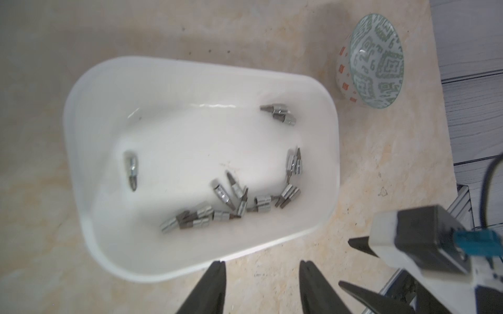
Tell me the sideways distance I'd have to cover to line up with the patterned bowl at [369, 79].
Seen from the wrist camera, the patterned bowl at [369, 79] is offset from the fingertips by 18.4 centimeters to the right.
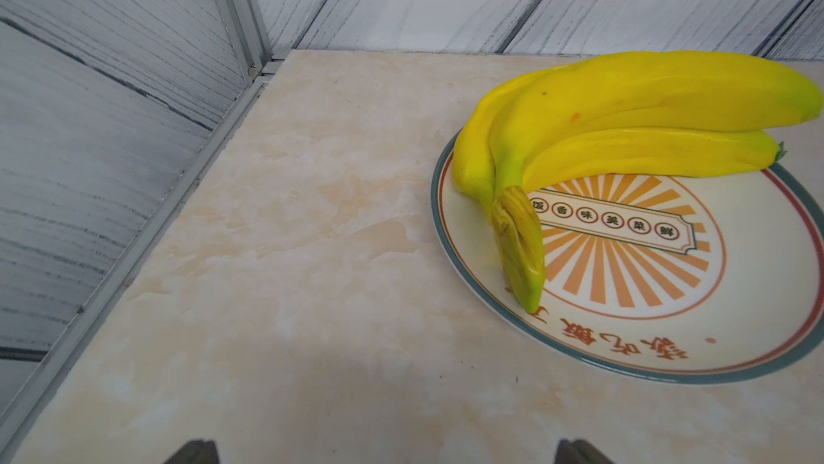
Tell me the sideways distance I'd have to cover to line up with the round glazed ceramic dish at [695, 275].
Seen from the wrist camera, the round glazed ceramic dish at [695, 275] is offset from the fingertips by 16.9 centimeters to the right.
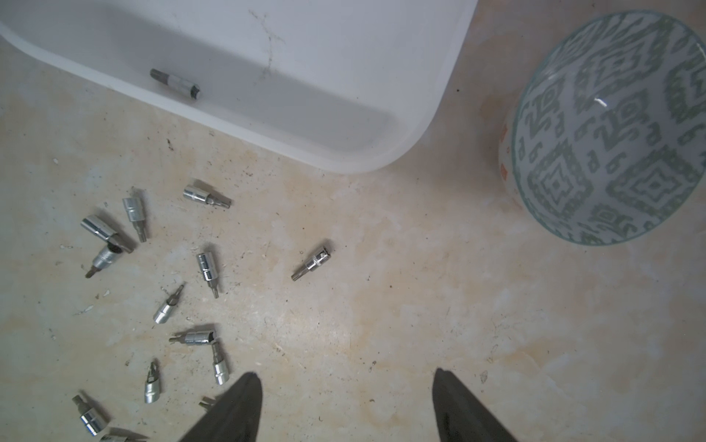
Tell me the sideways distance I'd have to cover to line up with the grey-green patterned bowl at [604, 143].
Seen from the wrist camera, the grey-green patterned bowl at [604, 143] is offset from the fingertips by 18.3 centimeters to the right.
